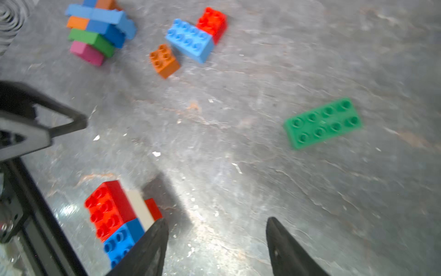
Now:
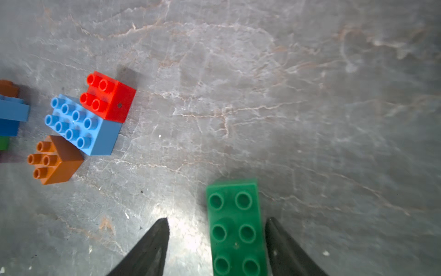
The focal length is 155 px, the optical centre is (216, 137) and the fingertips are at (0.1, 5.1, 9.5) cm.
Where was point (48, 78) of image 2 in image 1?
[155, 12]
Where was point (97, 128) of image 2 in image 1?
[206, 40]
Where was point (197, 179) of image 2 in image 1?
[264, 80]
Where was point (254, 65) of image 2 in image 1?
[311, 20]
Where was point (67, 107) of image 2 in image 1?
[186, 26]
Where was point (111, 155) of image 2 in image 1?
[204, 64]
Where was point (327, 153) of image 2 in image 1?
[345, 69]
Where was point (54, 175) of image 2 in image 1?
[166, 68]
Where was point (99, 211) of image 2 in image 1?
[189, 98]
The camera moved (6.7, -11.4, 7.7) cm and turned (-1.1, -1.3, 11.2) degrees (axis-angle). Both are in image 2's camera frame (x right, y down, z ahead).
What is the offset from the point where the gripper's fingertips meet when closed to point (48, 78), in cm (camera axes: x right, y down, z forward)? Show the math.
In image 1: (155, 12)
Lens distortion: small
Corrected for the turn = (155, 12) rotated by (1.1, 1.3, -11.2) degrees = (135, 22)
Parallax in x = 135 − 48 = 87 px
Pixels from centre = 135 − 216 = -81 px
Depth = (focal length × move right − pixels from centre × move ahead) ÷ parallax = (155 × 6.7 − (-81) × 7.7) ÷ 87 = (1038.5 − (-623.7)) ÷ 87 = 1662.2 ÷ 87 = 19.1 cm
Right of the camera ≈ -20.8 cm
Down from the camera ≈ -6.9 cm
Offset = (right, down, depth) − fingertips = (-20.8, -6.9, 19.1) − (0.1, 5.1, 9.5) = (-20.9, -12.0, 9.6) cm
If I closed now, would that point be between the fingertips? no
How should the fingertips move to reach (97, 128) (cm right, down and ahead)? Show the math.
In image 1: (206, 40)
Lens distortion: small
Corrected for the turn = (206, 40) rotated by (1.1, 1.3, -11.2) degrees = (190, 40)
Parallax in x = 190 − 97 = 93 px
Pixels from centre = 190 − 216 = -26 px
Depth = (focal length × move right − pixels from centre × move ahead) ÷ parallax = (155 × 6.7 − (-26) × 7.7) ÷ 93 = (1038.5 − (-200.2)) ÷ 93 = 1238.7 ÷ 93 = 13.3 cm
Right of the camera = (x − centre x) × depth ÷ focal length = (97 − 216) × 13.3 ÷ 155 = -10.2 cm
Down from the camera = (y − centre y) × depth ÷ focal length = (128 − 137) × 13.3 ÷ 155 = -0.8 cm
Offset = (right, down, depth) − fingertips = (-10.2, -0.8, 13.3) − (0.1, 5.1, 9.5) = (-10.3, -5.9, 3.8) cm
If I closed now, would that point be between the fingertips? no
